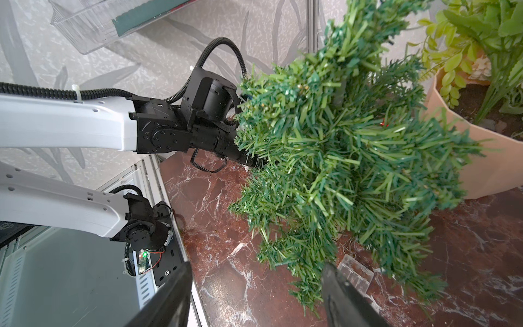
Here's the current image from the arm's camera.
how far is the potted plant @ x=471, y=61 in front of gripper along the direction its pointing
Ignoring sideways offset, the potted plant @ x=471, y=61 is ahead of the fingertips along the tool axis by 25.1 centimetres.
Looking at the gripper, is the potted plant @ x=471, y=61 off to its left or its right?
To line up with the potted plant @ x=471, y=61, the gripper must shift right.
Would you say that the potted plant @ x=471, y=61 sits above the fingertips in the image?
Yes.
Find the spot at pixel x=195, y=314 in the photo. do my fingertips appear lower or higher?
The fingertips are higher in the photo.
